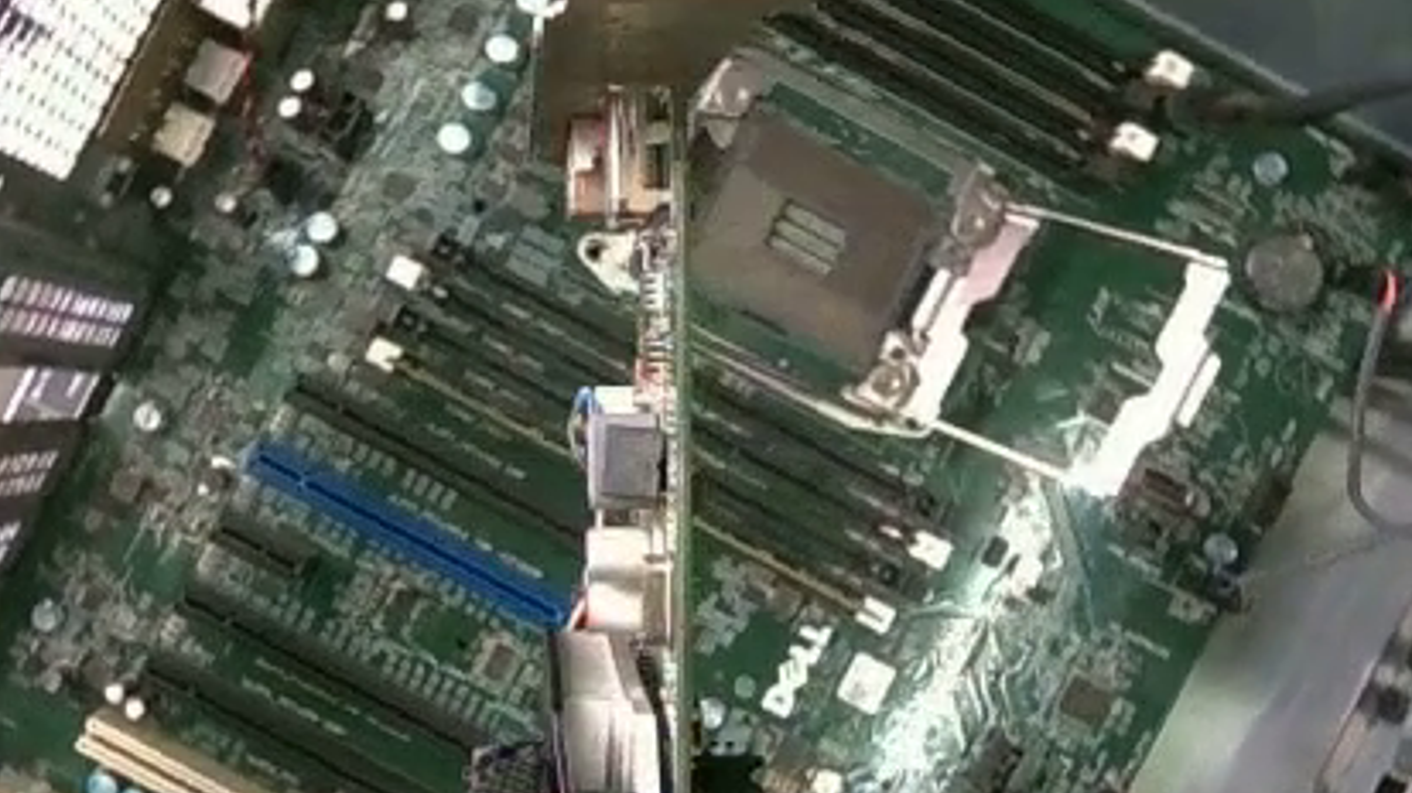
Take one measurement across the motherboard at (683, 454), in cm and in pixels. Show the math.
Real span ≈ 29.0 cm
Opposite edges: (169, 233), (1186, 671)
Span in pixels = √((1186 - 169)² + (671 - 233)²) = 1107 px
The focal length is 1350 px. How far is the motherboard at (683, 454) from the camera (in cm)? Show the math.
Depth = focal length · real span / span in pixels = 1350 · 29.0 / 1107 = 35.4 cm
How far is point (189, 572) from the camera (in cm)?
35.1
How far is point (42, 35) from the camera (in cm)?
26.7
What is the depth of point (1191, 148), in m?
0.353
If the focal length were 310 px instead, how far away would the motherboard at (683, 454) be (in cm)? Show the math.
Depth = focal length · real span / span in pixels = 310 · 29.0 / 1107 = 8.1 cm
